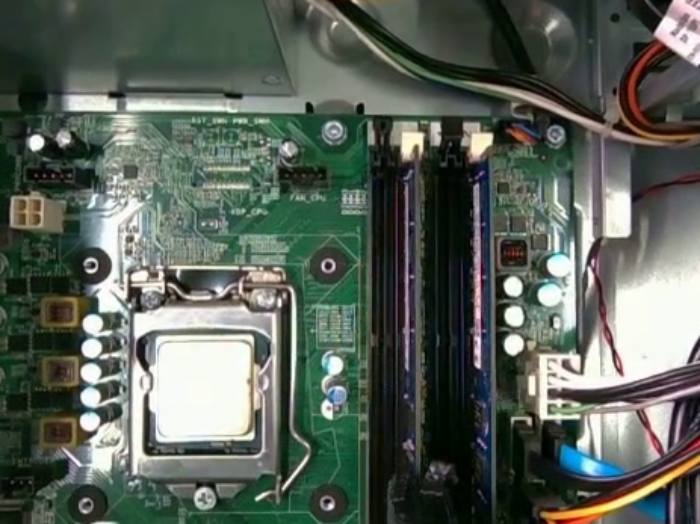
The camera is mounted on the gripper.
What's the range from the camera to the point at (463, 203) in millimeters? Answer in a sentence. The depth is 185 mm.
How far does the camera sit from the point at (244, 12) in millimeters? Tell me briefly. About 146 mm.
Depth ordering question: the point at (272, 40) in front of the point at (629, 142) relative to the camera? yes
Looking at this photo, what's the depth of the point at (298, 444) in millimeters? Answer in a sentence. That's 190 mm.
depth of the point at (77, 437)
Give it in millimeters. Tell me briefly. About 188 mm.
